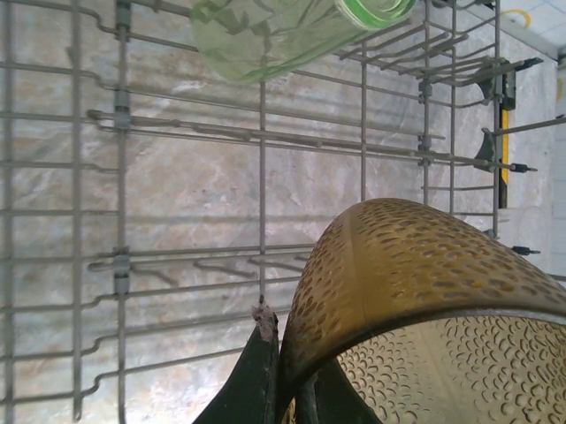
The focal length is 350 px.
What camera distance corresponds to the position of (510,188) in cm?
52.2

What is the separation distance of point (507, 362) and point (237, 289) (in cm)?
23.2

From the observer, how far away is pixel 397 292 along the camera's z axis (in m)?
0.071

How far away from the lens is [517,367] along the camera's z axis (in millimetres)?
116

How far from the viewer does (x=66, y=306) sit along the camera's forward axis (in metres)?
0.253

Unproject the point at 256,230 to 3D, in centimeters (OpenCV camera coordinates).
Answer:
(-2.4, 1.6, 32.4)

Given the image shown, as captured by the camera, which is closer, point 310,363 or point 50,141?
point 310,363

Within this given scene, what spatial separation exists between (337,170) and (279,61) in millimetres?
166

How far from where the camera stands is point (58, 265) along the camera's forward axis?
0.251m

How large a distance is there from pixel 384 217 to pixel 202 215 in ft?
0.713

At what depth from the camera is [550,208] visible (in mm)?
579

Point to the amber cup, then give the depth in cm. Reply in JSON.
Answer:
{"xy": [416, 291], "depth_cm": 7.0}

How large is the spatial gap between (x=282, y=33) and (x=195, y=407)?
0.299 m

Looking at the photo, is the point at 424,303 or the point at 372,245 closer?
the point at 424,303

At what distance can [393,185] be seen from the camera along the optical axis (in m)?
0.406

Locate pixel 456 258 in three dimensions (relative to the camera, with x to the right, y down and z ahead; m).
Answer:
(0.040, 0.010, 0.078)

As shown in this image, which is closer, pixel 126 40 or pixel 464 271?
pixel 464 271

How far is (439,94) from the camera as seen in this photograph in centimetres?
44.8
